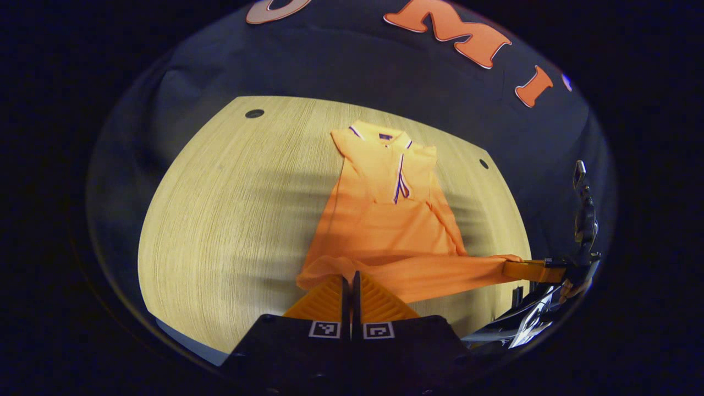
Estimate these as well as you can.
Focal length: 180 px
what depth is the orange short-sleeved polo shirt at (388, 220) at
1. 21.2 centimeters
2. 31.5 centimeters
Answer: 2
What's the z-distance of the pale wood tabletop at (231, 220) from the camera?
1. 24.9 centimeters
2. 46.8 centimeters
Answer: 1
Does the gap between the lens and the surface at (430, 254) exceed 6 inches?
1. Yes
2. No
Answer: 1
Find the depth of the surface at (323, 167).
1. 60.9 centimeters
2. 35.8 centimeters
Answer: 2
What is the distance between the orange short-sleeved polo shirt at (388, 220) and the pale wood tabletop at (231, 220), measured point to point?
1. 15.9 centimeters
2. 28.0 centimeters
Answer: 2
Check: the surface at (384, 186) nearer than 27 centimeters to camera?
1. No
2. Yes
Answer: 1
